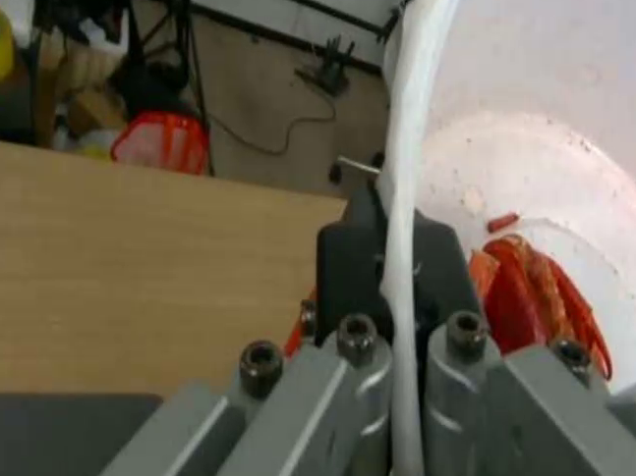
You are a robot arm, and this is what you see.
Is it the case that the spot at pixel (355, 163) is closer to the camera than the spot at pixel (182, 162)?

No

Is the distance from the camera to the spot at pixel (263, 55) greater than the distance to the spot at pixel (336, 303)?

Yes

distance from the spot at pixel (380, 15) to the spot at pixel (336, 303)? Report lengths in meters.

3.34 m

